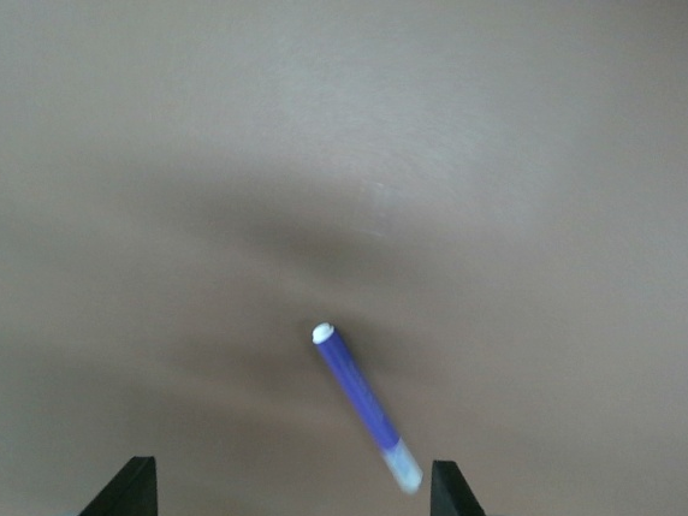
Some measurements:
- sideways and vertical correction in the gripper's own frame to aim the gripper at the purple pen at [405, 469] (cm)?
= right: 6.7, down: 7.6
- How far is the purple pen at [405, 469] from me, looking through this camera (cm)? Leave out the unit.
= 32.8
